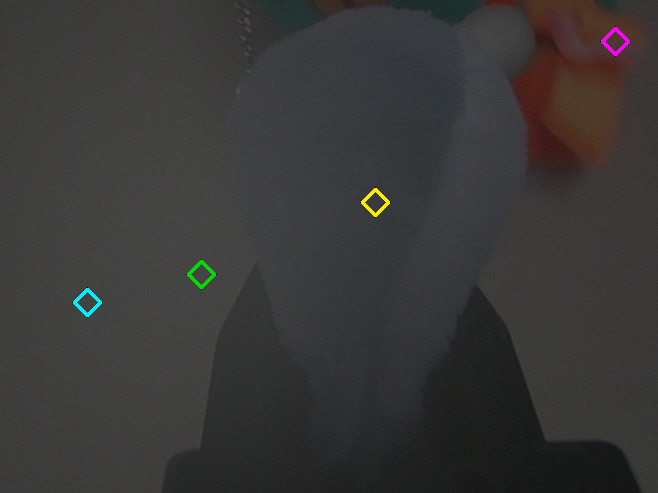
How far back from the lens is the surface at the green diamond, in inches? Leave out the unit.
12.0
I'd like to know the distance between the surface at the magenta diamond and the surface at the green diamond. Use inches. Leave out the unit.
8.2
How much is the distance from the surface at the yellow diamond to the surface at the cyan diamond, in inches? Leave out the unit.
10.9
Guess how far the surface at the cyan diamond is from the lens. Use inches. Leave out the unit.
12.4
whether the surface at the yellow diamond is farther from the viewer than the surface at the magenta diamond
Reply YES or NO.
NO.
